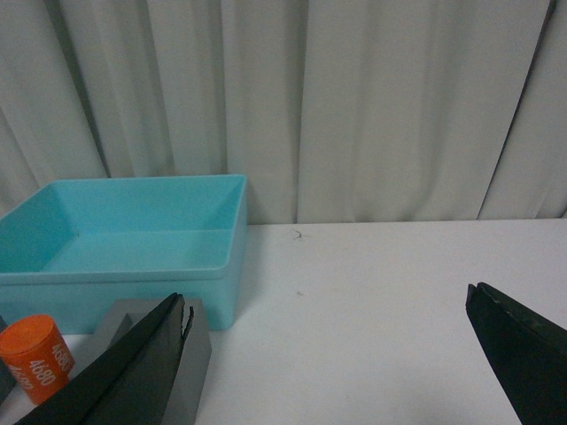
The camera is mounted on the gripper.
Query: How far away does point column 240, row 331 sit from the point where this was shot?
Result: approx. 42.3 centimetres
Query: Is it point column 500, row 365 or point column 193, row 160 that's farther from the camera?
Result: point column 193, row 160
Query: does point column 252, row 340 sit further than 94 centimetres away from the lens
Result: no
Query: Point column 102, row 413 or point column 256, row 99, farther from camera?
Result: point column 256, row 99
Query: What distance is there between point column 102, row 413 and point column 416, row 266?
Result: approx. 51.3 centimetres
Query: distance camera point column 416, row 266
Result: approx. 52.1 centimetres
Query: What's the 3D distance point column 500, row 365 to point column 193, row 160?
Result: approx. 52.3 centimetres
Query: Estimate, in the real 3D scene, the distance from point column 256, row 99 to point column 240, row 331.
Result: approx. 31.5 centimetres
